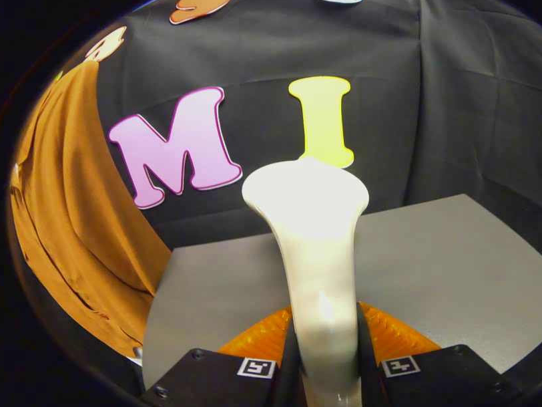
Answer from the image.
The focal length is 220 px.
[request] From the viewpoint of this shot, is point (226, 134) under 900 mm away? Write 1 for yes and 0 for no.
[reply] 1
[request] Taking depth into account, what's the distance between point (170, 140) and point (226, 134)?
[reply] 164 mm
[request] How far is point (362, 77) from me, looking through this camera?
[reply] 511 mm
